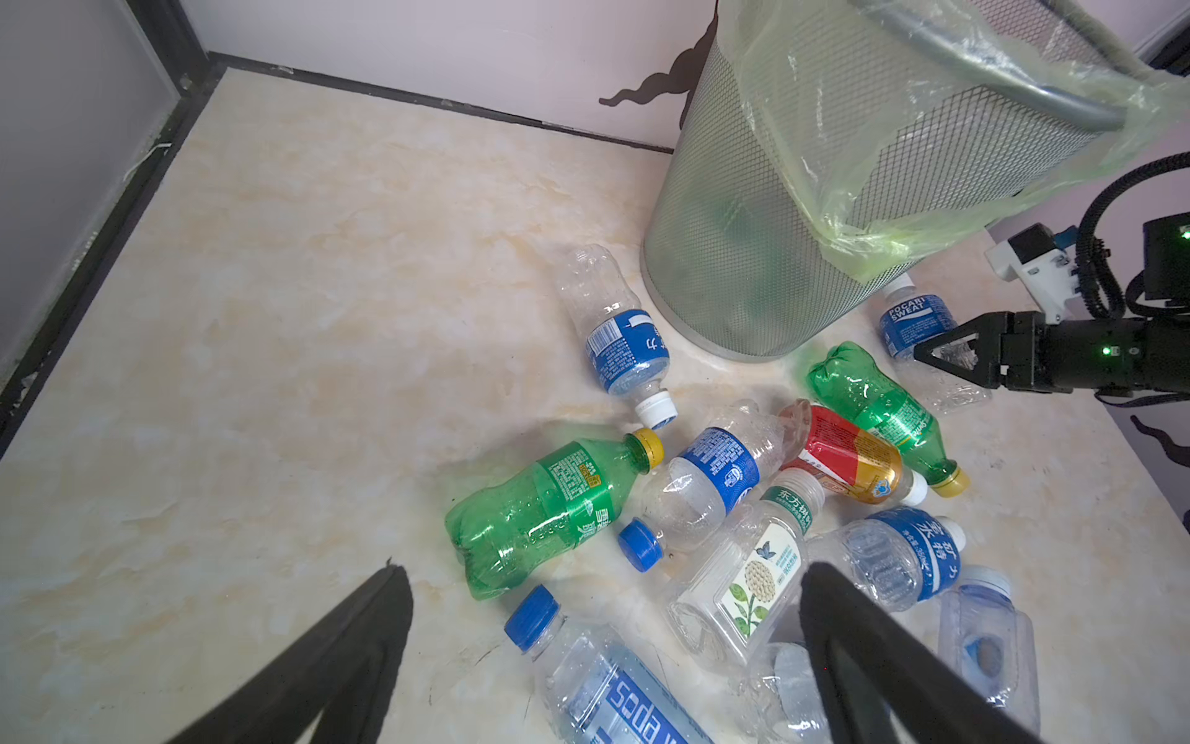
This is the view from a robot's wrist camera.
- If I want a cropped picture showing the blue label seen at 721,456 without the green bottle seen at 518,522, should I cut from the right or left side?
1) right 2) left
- 2
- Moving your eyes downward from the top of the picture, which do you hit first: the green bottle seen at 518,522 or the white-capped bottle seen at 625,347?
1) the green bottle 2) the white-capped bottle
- 2
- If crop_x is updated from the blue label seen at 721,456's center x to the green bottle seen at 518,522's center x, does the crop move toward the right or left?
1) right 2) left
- 2
